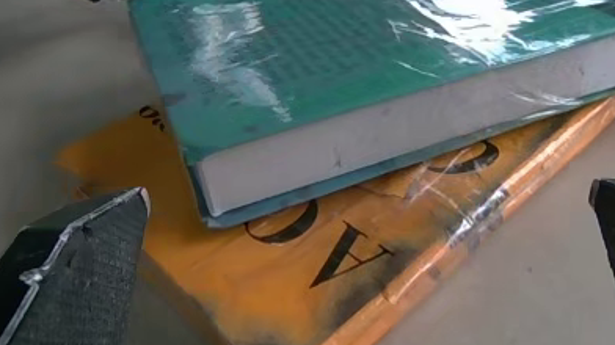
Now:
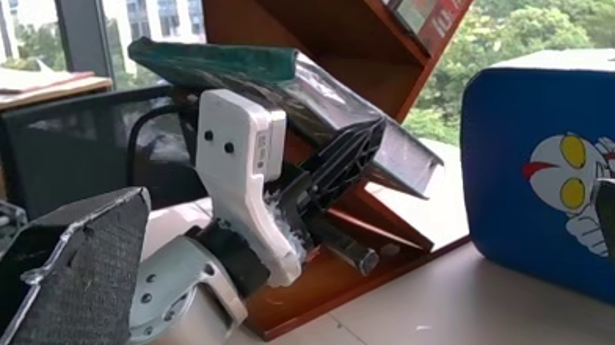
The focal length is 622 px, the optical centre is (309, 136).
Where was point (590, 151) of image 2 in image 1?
out of view
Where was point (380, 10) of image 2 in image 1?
out of view
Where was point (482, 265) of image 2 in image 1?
out of view
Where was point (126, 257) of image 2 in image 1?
on the gripper
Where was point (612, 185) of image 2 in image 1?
on the gripper
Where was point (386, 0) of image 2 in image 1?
out of view
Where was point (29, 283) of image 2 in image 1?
on the gripper
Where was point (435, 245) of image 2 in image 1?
out of view
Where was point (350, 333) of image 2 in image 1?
out of view
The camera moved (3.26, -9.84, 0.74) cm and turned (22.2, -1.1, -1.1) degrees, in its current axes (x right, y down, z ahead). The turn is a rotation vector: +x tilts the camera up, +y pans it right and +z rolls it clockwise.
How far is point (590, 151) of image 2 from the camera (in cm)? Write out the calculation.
Match in image 1: out of view, so can't triangulate
Depth: about 43.6 cm
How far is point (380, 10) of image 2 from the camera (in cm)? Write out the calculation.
Match in image 1: out of view, so can't triangulate
Depth: about 47.0 cm
